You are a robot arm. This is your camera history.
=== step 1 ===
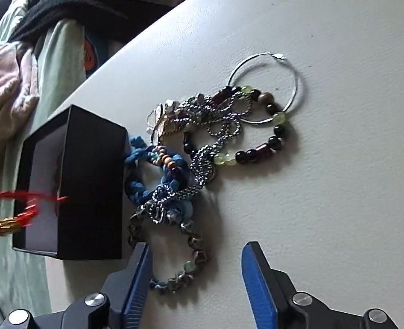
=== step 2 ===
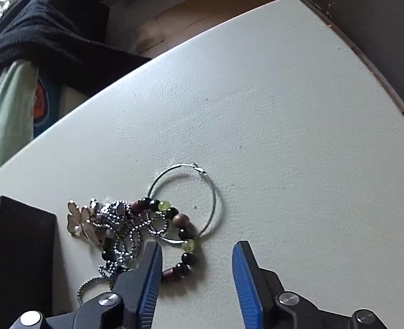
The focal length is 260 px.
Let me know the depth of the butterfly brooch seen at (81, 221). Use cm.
18
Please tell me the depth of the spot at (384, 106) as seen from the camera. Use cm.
13
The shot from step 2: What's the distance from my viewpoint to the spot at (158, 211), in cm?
16
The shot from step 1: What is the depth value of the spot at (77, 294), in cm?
21
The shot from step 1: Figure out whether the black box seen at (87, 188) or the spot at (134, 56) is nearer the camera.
black box seen at (87, 188)
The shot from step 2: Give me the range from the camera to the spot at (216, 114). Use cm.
17
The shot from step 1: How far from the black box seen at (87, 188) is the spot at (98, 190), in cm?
1
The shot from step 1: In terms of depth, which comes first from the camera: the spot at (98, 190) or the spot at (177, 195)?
spot at (177, 195)
